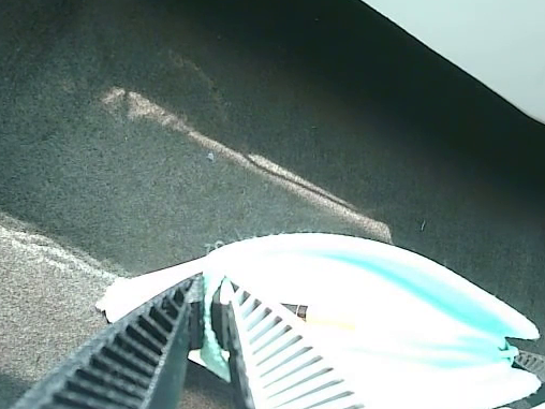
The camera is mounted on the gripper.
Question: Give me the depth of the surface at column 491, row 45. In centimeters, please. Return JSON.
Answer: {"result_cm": 42.9}

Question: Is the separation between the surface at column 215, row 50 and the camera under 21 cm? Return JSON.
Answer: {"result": false}

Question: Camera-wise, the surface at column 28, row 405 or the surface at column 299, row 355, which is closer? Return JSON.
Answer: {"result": "surface at column 28, row 405"}

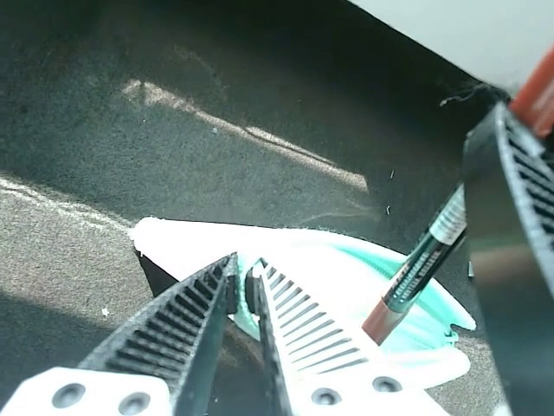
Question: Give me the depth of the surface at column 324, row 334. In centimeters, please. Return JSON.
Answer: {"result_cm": 10.0}

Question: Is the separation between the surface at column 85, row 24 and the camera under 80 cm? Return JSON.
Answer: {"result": true}

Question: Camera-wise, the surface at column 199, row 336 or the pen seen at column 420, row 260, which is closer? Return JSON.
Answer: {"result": "surface at column 199, row 336"}

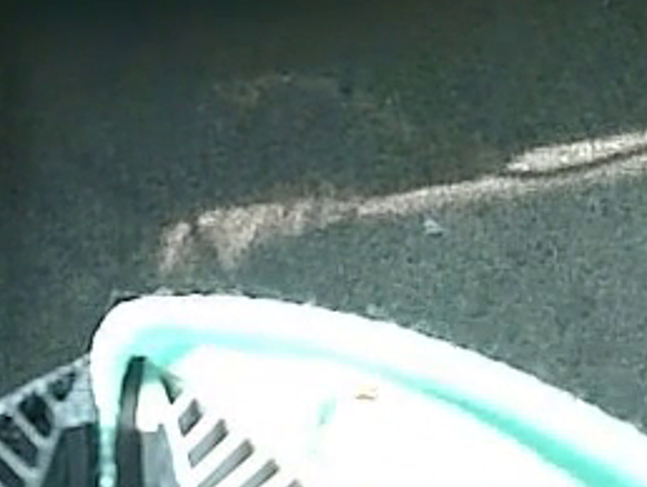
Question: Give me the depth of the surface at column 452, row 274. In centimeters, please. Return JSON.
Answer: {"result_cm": 31.5}

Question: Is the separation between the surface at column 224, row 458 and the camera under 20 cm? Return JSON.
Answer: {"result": true}

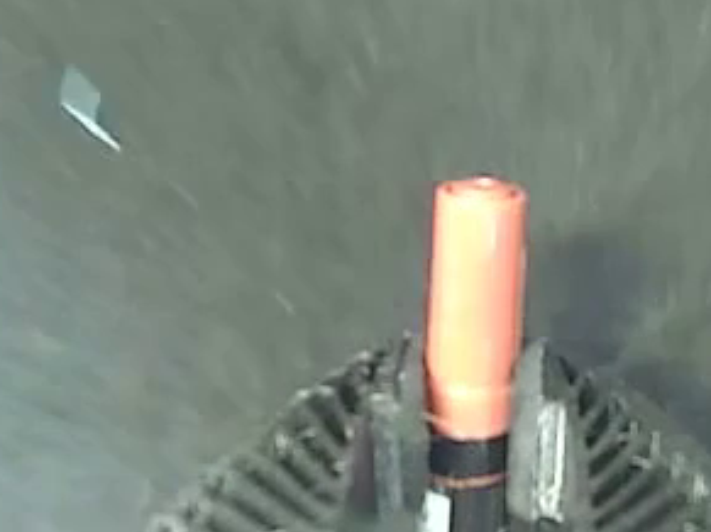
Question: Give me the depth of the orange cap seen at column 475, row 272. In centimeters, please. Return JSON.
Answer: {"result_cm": 12.8}

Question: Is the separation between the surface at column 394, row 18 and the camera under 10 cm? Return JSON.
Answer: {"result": false}

